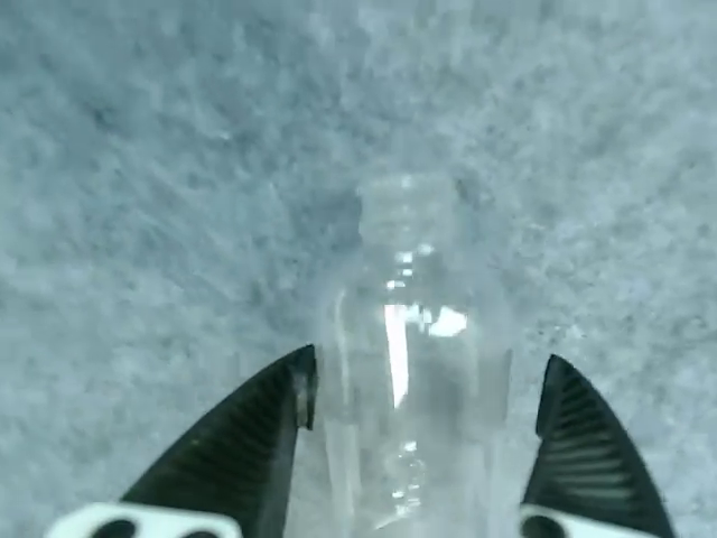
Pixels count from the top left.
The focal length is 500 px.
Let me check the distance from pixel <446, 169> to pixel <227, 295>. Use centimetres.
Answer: Between pixel <446, 169> and pixel <227, 295>, the distance is 6.1 centimetres.
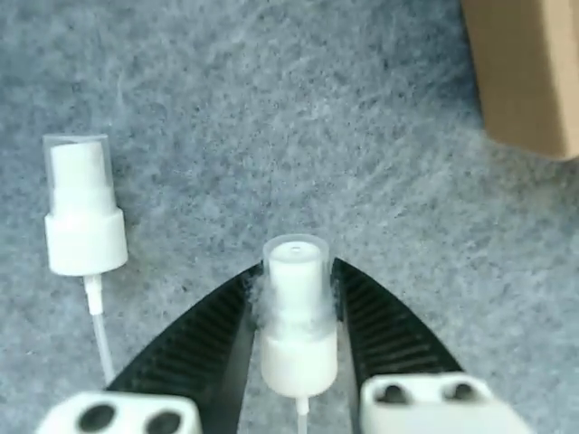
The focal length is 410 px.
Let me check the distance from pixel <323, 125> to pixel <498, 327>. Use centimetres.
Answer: Between pixel <323, 125> and pixel <498, 327>, the distance is 9.6 centimetres.
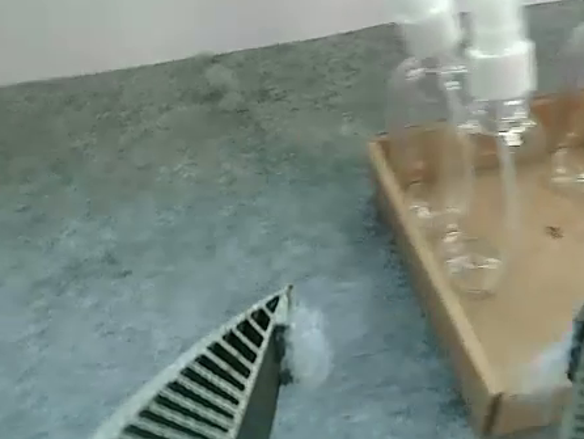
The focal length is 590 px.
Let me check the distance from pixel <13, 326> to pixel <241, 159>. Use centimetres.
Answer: Between pixel <13, 326> and pixel <241, 159>, the distance is 15.7 centimetres.
